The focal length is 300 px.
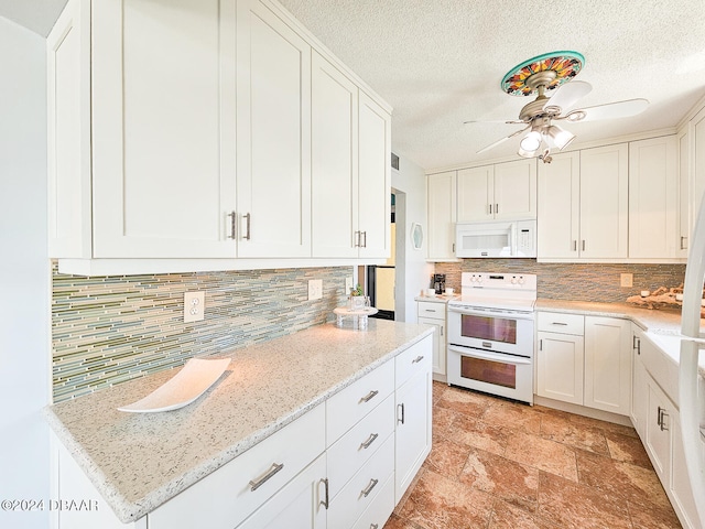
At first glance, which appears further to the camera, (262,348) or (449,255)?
(449,255)

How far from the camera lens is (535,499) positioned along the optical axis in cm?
170

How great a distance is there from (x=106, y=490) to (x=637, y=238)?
11.8 ft

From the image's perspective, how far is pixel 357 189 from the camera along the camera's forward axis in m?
1.76

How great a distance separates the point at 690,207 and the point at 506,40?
6.49ft

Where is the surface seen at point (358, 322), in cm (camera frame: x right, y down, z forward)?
(4, 36, 189)

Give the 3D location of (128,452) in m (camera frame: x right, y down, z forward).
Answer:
(-0.54, 0.45, 0.72)

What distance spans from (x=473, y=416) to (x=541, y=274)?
1.66 m

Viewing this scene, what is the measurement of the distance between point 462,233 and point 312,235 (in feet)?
7.77

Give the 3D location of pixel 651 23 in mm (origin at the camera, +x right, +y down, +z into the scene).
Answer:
(1324, -1066, 1339)

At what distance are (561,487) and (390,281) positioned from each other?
302 centimetres

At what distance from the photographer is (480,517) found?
159cm

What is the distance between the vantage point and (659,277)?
2.71m

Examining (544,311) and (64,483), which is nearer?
(64,483)

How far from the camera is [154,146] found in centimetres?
88

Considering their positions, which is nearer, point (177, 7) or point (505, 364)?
point (177, 7)

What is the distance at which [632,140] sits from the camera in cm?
256

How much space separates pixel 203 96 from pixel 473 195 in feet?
9.69

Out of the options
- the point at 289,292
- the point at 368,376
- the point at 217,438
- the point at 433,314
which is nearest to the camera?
the point at 217,438

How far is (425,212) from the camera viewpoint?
3604 millimetres

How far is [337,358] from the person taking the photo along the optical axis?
134cm

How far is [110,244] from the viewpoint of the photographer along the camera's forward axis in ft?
2.62

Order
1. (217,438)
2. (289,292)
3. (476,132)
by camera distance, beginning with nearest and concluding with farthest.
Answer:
(217,438)
(289,292)
(476,132)
